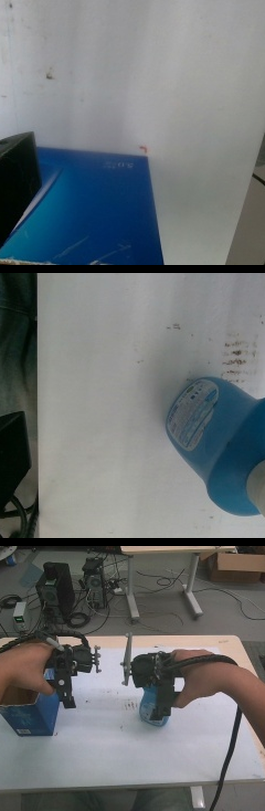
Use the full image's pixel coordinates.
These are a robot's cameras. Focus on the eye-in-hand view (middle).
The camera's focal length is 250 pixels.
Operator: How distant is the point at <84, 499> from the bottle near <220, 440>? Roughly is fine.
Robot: 22 cm
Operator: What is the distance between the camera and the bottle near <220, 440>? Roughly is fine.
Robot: 17 cm
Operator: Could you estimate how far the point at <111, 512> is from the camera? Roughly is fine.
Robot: 33 cm
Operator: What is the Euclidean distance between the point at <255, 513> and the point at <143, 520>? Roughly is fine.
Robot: 21 cm
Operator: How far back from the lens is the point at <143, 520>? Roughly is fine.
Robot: 33 cm
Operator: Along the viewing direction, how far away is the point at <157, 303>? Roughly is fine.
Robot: 28 cm
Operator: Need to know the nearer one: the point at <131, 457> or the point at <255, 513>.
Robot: the point at <255, 513>
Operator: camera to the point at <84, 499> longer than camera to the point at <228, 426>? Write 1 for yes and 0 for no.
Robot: 1
